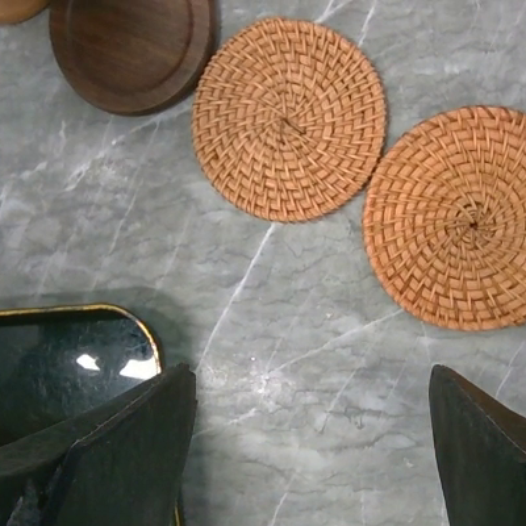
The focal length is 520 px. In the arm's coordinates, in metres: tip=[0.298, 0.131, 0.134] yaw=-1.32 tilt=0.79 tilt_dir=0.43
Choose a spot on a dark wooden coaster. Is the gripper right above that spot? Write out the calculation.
Dark wooden coaster: pixel (130, 58)
Spot straight below the gripper: (362, 326)
Offset right in the image: about -0.118 m
Offset up in the image: about 0.137 m
Image right, in the arm's axes = (cos(yaw), sin(yaw)) = (cos(-1.32), sin(-1.32)) = (0.248, -0.969)
Image up, in the arm's axes = (-sin(yaw), cos(yaw)) = (0.969, 0.248)
Move = offset right * image right + offset up * image up = -0.118 * (0.248, -0.969) + 0.137 * (0.969, 0.248) = (0.103, 0.148) m
Goal = tip + move = (0.298, 0.131) + (0.103, 0.148) = (0.401, 0.279) m
Distance to move = sqrt(0.103^2 + 0.148^2) = 0.180 m
Lined up (within 0.02 m)? 0.180 >= 0.02, so no
